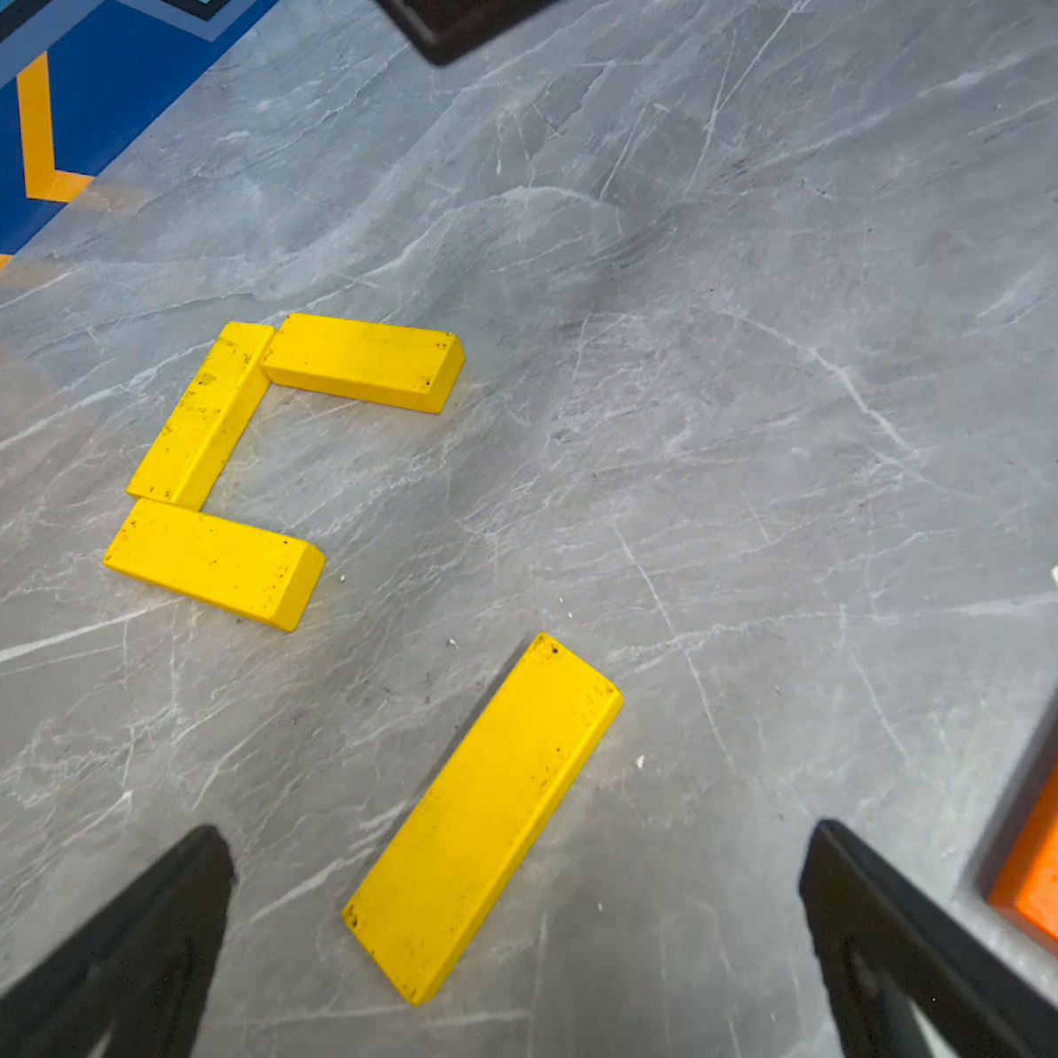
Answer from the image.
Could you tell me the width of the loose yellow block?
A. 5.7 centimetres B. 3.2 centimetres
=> B.
